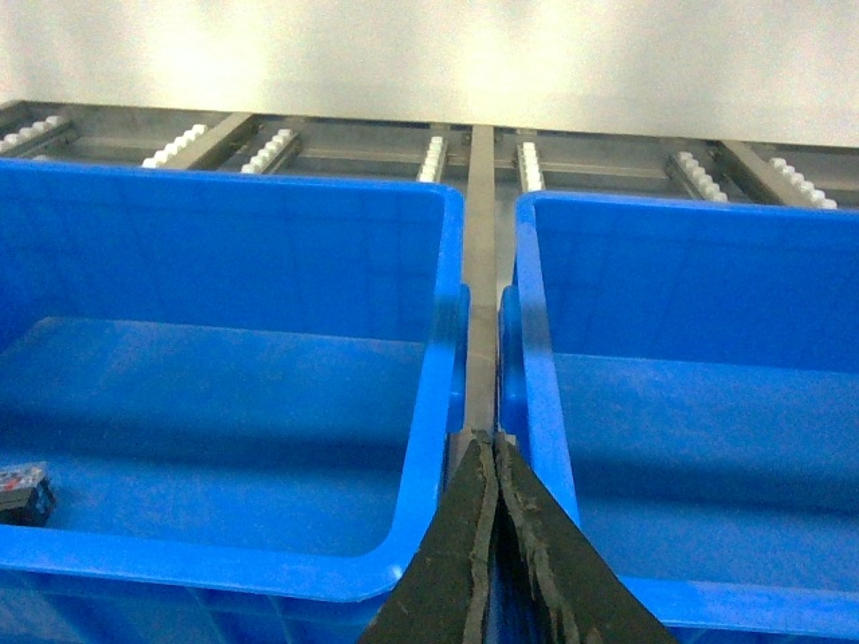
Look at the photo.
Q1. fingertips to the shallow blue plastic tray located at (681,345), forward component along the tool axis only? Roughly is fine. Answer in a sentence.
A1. The along-axis distance from the fingertips to the shallow blue plastic tray located at (681,345) works out to 0.35m.

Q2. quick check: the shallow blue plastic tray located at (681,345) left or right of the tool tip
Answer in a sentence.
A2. For alignment with the shallow blue plastic tray located at (681,345), the direction of travel is right.

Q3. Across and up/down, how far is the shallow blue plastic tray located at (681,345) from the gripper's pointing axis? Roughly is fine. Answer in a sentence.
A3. Aligning the claw with the shallow blue plastic tray located at (681,345) in gripper coordinates takes 0.21m right and 0.19m down.

